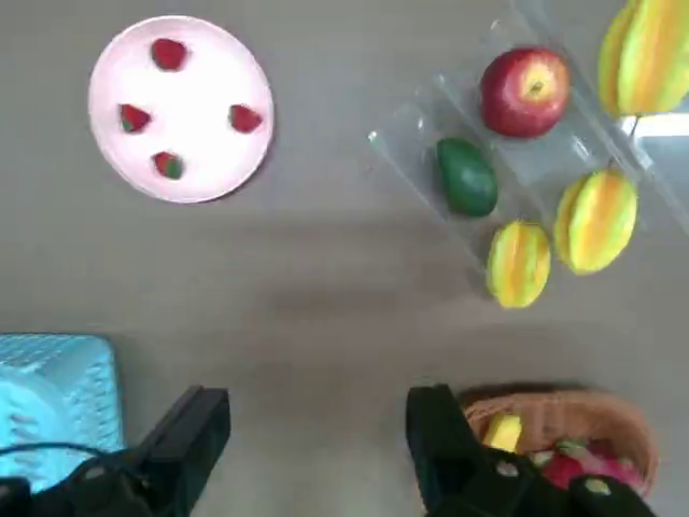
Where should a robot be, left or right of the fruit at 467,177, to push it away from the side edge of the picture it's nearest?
Right.
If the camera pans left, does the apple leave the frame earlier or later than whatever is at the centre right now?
Earlier.
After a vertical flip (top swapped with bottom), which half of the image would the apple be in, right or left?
Right.
